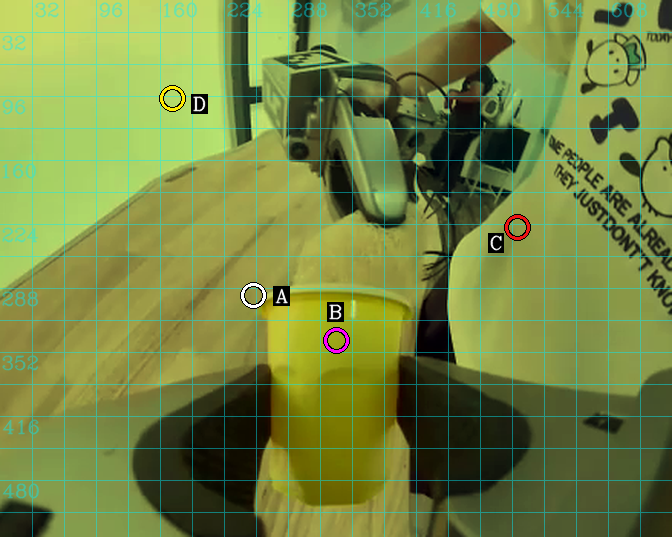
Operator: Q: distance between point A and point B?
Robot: Just about 0.260 metres.
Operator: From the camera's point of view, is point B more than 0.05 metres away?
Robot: yes
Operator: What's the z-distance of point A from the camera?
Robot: Close to 0.312 metres.
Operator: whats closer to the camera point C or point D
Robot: Point C is nearer the lens.
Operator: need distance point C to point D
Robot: That's roughly 1.242 metres.
